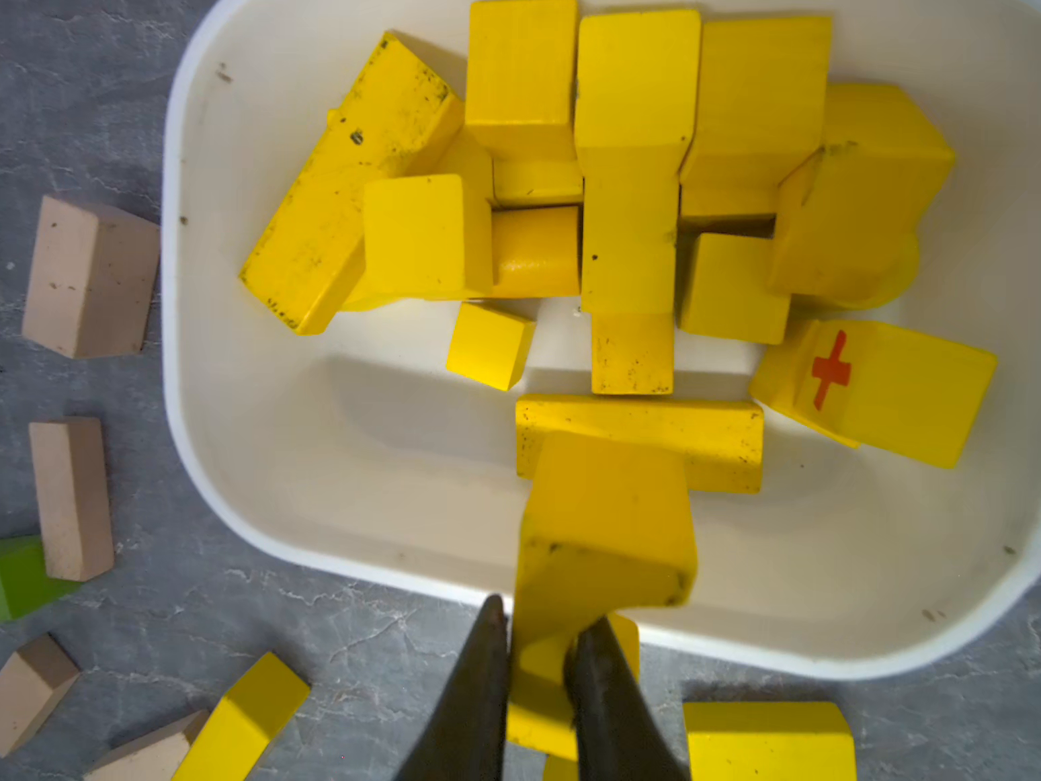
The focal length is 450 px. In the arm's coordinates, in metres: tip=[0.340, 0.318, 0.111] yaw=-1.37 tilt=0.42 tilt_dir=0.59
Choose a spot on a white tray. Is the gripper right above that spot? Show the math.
White tray: pixel (175, 288)
Going straight down, the gripper lands at: (537, 625)
Gap right in the picture ≈ -0.118 m
Gap up in the picture ≈ 0.069 m
Picture right, in the arm's axes = (cos(yaw), sin(yaw)) = (cos(-1.37), sin(-1.37)) = (0.199, -0.980)
Picture up, in the arm's axes = (-sin(yaw), cos(yaw)) = (0.980, 0.199)
Move = gap right · picture right + gap up · picture up = -0.118 · (0.199, -0.980) + 0.069 · (0.980, 0.199) = (0.044, 0.129) m
Target = tip + move = (0.340, 0.318) + (0.044, 0.129) = (0.384, 0.447) m
Length of the move = √(0.044² + 0.129²) = 0.136 m
Lined up (within 0.02 m)? 0.136 ≥ 0.02, so no
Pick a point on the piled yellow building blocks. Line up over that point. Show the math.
Piled yellow building blocks: pixel (636, 79)
Going straight down, the gripper lands at: (537, 625)
Gap right in the picture ≈ 0.019 m
Gap up in the picture ≈ 0.115 m
Picture right, in the arm's axes = (cos(yaw), sin(yaw)) = (cos(-1.37), sin(-1.37)) = (0.199, -0.980)
Picture up, in the arm's axes = (-sin(yaw), cos(yaw)) = (0.980, 0.199)
Move = gap right · picture right + gap up · picture up = 0.019 · (0.199, -0.980) + 0.115 · (0.980, 0.199) = (0.116, 0.004) m
Target = tip + move = (0.340, 0.318) + (0.116, 0.004) = (0.456, 0.322) m
Length of the move = √(0.116² + 0.004²) = 0.116 m
Lined up to begin with (within 0.02 m)? 0.116 ≥ 0.02, so no
